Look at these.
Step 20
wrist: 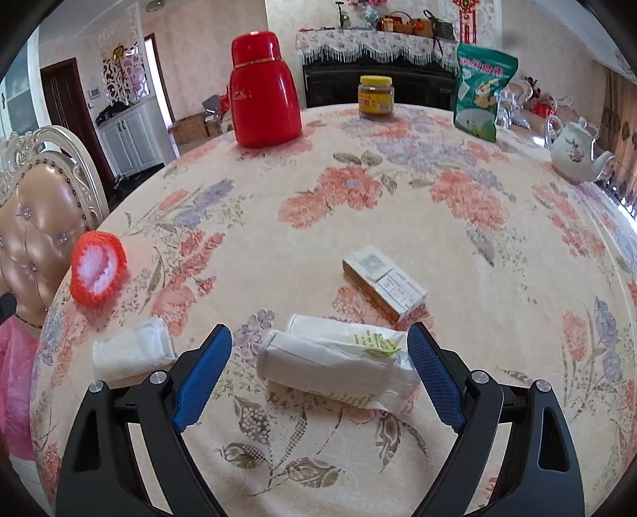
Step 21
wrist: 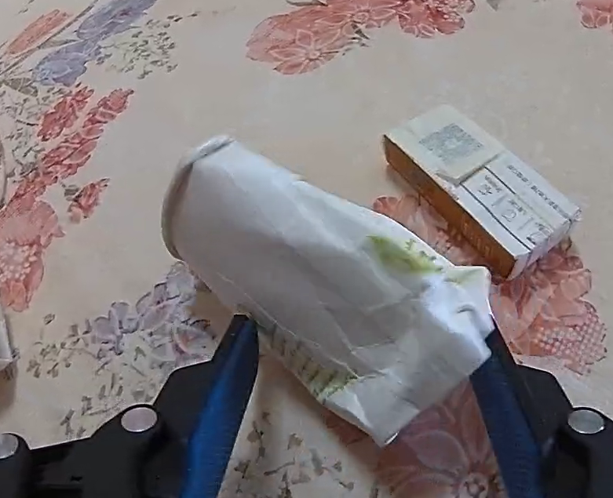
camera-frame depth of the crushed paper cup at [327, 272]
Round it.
11cm.
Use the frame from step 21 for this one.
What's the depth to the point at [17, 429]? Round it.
14cm.
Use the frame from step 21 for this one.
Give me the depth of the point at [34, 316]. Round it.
16cm.
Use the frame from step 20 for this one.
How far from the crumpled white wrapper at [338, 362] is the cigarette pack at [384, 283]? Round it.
9cm.
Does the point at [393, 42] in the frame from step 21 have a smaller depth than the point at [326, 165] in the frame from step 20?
Yes.
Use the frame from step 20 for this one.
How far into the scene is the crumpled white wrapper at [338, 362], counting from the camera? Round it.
11cm.
